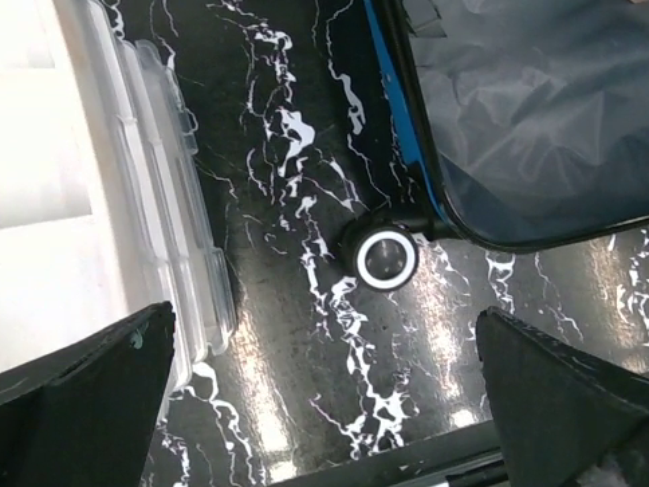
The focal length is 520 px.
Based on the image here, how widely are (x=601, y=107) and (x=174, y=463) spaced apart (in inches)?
18.84

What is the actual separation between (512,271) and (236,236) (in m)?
0.24

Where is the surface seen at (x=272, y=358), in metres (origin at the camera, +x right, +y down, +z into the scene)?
(-0.044, 0.100, 0.450)

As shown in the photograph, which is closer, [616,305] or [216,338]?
[216,338]

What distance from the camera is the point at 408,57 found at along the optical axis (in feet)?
1.10

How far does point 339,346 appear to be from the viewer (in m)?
0.45

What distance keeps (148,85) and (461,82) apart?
0.820 ft

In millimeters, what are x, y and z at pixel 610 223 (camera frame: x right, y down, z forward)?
(195, -14, 353)

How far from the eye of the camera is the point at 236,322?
17.61 inches

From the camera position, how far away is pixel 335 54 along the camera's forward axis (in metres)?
0.45

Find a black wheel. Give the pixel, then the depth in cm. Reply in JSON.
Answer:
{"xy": [385, 255], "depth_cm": 40.4}

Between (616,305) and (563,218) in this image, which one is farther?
(616,305)

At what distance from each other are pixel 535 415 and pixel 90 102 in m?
0.21

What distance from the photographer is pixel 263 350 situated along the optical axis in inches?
17.69

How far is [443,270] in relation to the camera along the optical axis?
1.506ft

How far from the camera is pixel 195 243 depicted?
16.13 inches

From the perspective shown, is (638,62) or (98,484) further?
(638,62)

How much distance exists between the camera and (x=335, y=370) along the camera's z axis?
0.45 meters
